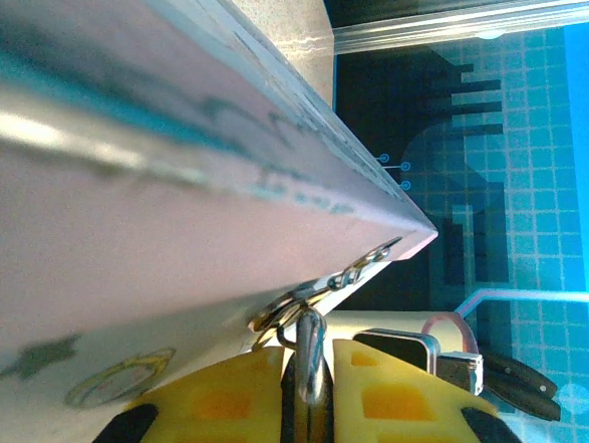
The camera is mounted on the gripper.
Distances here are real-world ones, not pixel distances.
Q: Say how far pixel (364,369) is from pixel (582,12). A rough figure will do. Say it as you would aloud.
A: Eighty-six centimetres
Q: Say how far pixel (579,150) is from pixel (514,216). A rough figure will do. Say it as you would aloud.
A: Fifteen centimetres
Q: Say how far pixel (213,400) is from pixel (382,58). A rough figure will do. Say it as you would aloud.
A: Eighty-two centimetres
